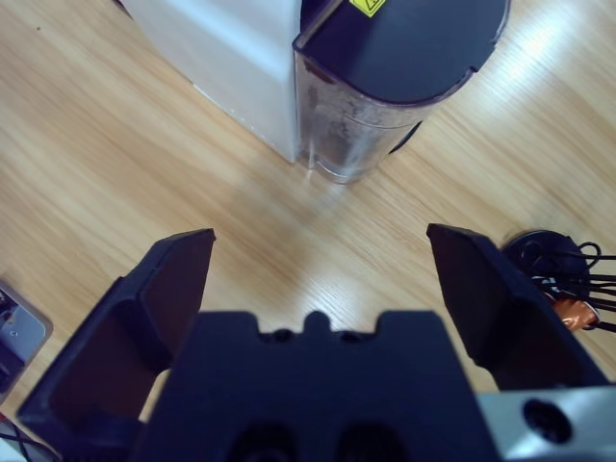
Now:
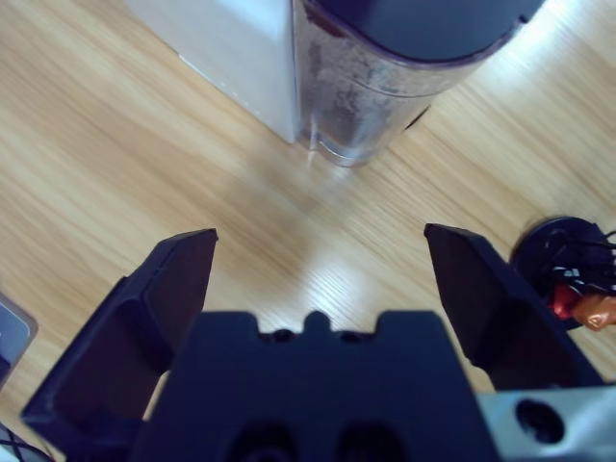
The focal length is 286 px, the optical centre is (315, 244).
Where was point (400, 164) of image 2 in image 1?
[389, 181]
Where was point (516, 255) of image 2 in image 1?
hidden
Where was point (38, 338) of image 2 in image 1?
[52, 338]
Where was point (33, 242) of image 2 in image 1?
[52, 248]
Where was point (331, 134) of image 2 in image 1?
[327, 155]
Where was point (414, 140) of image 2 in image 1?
[401, 161]
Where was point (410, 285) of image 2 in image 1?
[399, 291]
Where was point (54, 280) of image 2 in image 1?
[70, 284]
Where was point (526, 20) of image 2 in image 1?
[476, 69]
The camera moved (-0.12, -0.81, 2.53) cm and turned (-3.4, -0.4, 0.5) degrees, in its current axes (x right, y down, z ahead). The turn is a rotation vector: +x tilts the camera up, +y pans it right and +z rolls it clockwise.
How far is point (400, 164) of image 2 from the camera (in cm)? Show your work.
Same point in image 1: (389, 181)
Lens distortion: small
Without the rotation = (389, 181) rotated by (3.4, 0.4, -0.5) degrees = (392, 162)
Disparity in x = 392 - 400 = -8 px, too small to triangulate
Depth by eye ≈ 26.5 cm
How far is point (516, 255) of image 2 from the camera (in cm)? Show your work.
Same point in image 1: hidden, so can't triangulate
Depth by eye ≈ 27.1 cm
